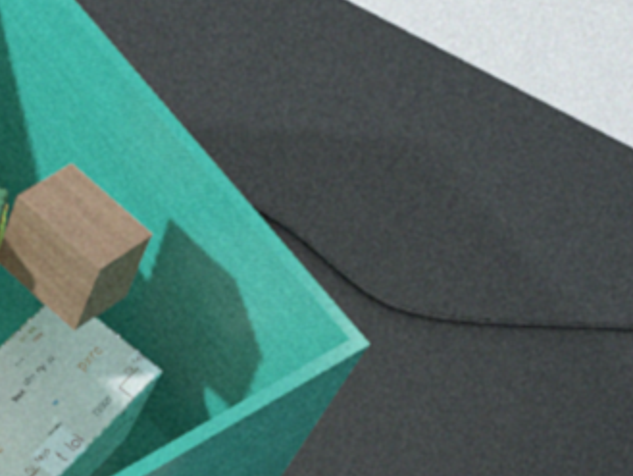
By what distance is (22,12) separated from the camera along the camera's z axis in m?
1.03

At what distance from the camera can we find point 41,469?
96.9 centimetres

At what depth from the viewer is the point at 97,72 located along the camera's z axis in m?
1.01

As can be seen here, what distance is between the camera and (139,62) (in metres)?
1.24

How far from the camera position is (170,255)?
102.1 cm

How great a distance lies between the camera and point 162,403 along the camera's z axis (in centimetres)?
107.5

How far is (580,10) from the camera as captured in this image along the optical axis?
2.37 m

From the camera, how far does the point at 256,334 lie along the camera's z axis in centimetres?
99.5
